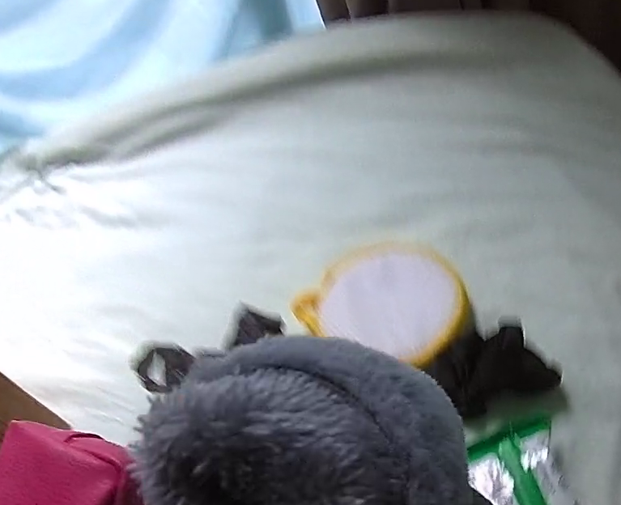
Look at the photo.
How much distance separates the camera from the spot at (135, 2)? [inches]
It's 33.2 inches away.
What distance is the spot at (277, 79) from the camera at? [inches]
The camera is 23.7 inches from the spot at (277, 79).
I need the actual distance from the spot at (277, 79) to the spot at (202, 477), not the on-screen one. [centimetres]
That's roughly 58.1 centimetres.
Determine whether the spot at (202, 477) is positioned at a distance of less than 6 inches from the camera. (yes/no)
yes
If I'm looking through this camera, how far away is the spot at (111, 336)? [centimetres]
The depth is 41.1 centimetres.
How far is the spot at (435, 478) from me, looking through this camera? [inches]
Around 3.3 inches.
